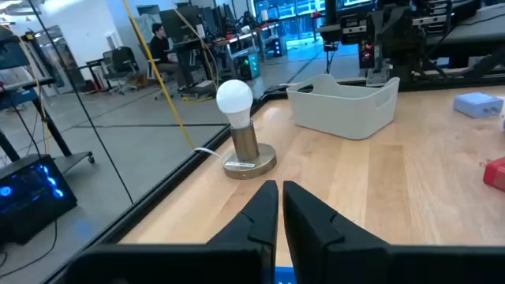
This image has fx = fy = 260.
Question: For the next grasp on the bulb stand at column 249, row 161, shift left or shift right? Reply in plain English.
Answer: Easy: left.

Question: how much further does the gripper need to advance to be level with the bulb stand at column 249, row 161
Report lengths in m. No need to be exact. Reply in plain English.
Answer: 0.31m forward.

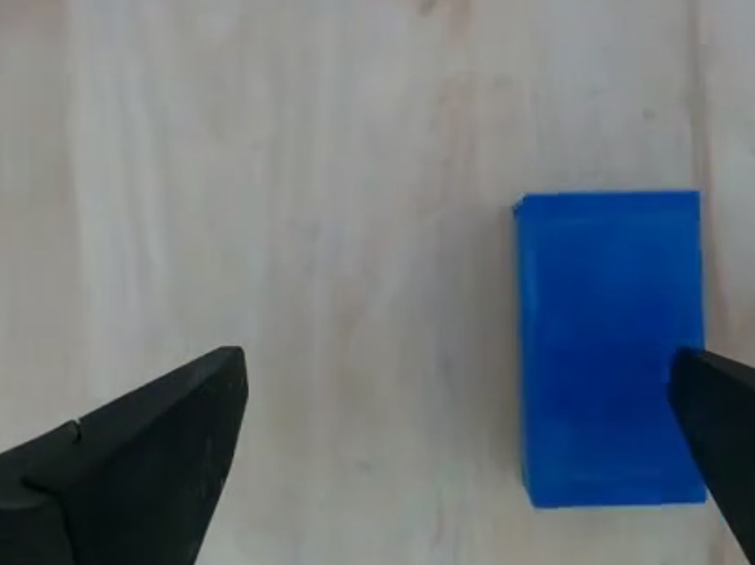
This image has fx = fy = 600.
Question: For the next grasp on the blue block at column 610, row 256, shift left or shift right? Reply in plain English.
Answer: Easy: right.

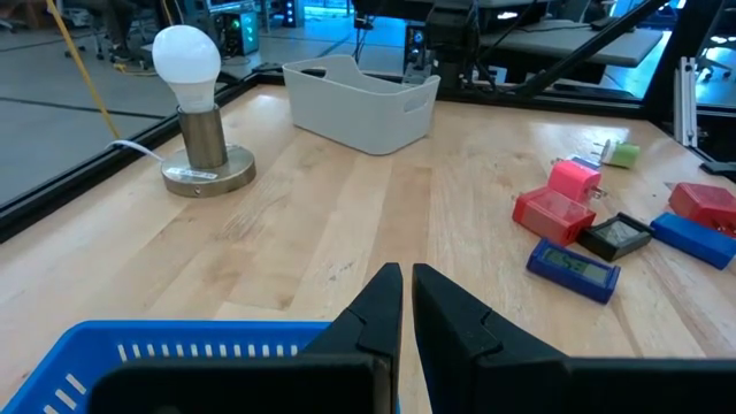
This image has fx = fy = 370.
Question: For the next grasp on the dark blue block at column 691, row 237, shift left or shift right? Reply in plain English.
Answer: Easy: right.

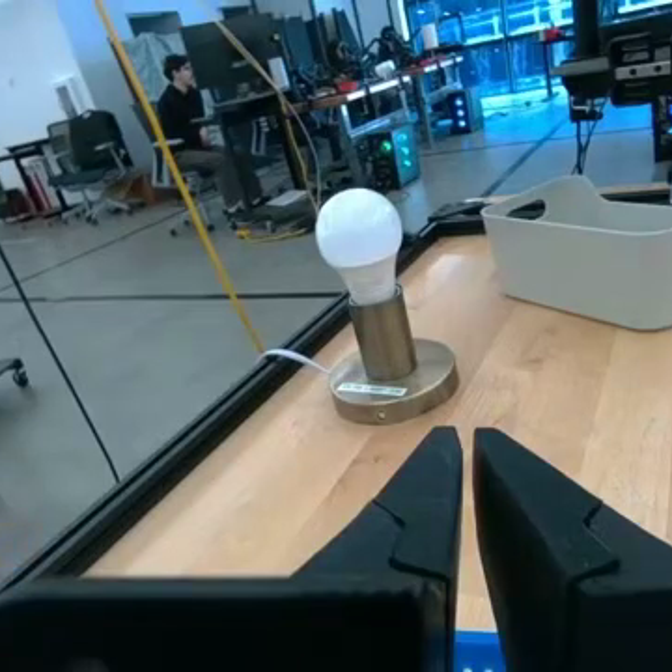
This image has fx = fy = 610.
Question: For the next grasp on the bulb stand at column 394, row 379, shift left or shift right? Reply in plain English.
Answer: Easy: left.

